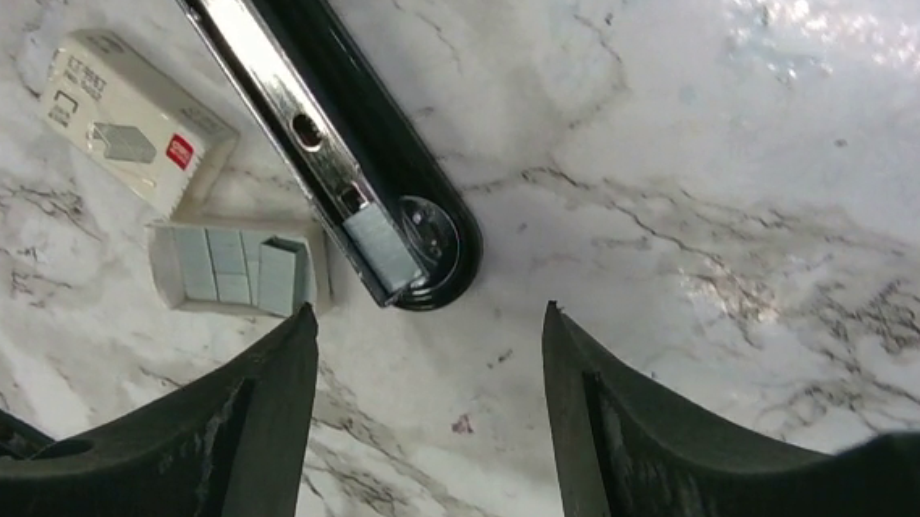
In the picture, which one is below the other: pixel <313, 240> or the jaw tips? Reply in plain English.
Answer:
In the picture, the jaw tips are below pixel <313, 240>.
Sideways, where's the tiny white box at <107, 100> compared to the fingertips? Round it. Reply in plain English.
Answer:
Compared with the fingertips, the tiny white box at <107, 100> sits off to the side by 10cm to the left.
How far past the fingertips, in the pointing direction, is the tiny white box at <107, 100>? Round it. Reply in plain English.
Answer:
Counting only the direction the gripper points, the tiny white box at <107, 100> is ahead of the jaw tips by 7cm.
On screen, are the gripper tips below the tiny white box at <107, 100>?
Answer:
Yes.
